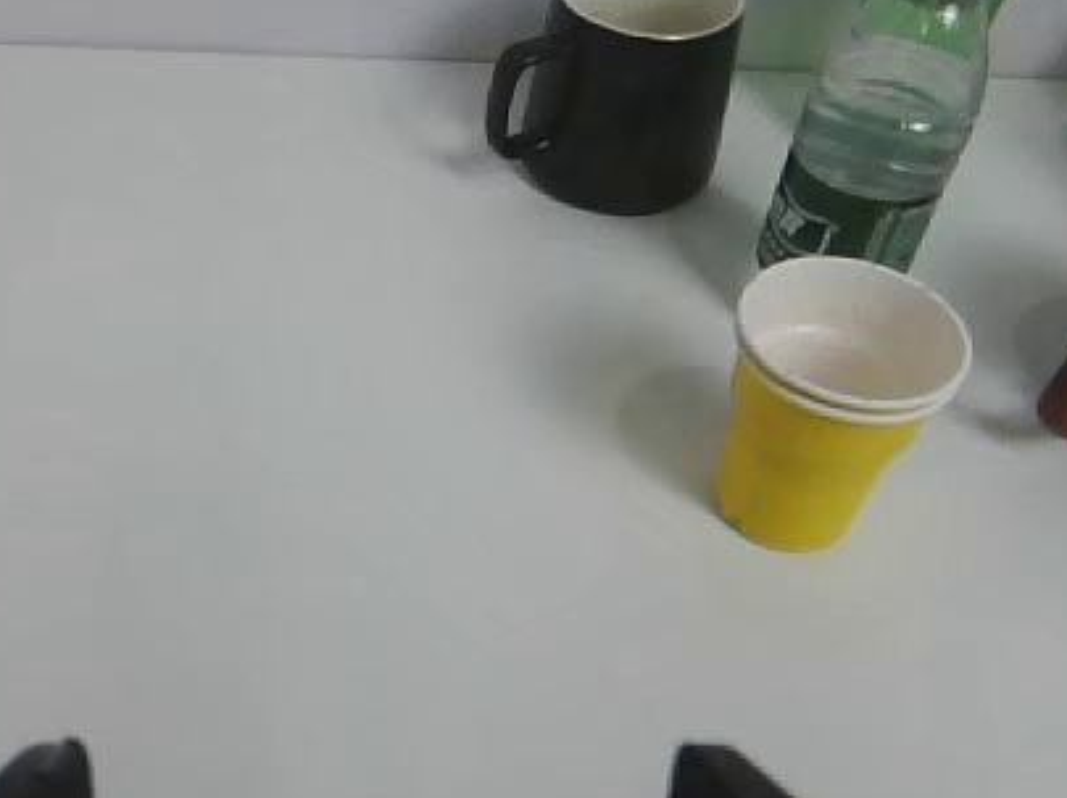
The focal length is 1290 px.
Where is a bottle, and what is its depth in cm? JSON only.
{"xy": [891, 106], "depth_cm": 46.3}
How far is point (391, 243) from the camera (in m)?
0.572
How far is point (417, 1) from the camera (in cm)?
66.3
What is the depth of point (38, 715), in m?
0.398
